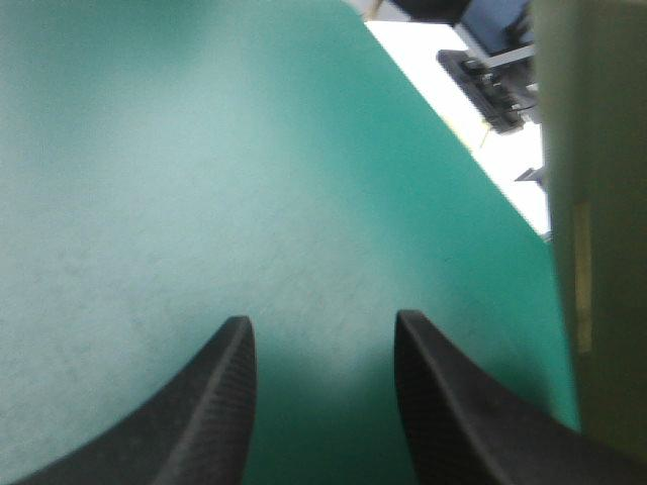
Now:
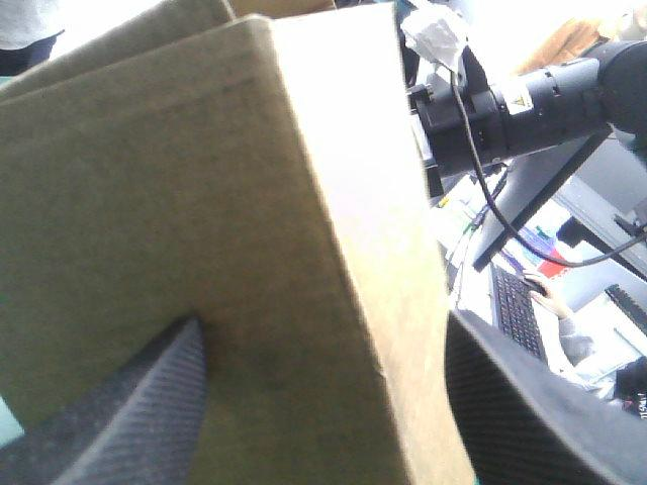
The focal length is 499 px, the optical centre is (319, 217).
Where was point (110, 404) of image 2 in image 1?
on the gripper
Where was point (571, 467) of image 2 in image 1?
on the gripper
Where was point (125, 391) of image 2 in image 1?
on the gripper
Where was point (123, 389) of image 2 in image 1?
on the gripper
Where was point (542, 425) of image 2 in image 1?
on the gripper
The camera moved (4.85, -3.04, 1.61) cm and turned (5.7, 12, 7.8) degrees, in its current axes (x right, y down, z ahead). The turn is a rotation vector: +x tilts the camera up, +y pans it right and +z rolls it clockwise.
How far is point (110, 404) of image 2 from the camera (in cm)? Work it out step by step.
Match in image 1: it moves with the camera, so can't triangulate
Depth: about 8.0 cm
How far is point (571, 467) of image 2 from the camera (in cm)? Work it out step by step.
Match in image 1: it moves with the camera, so can't triangulate
Depth: about 6.4 cm
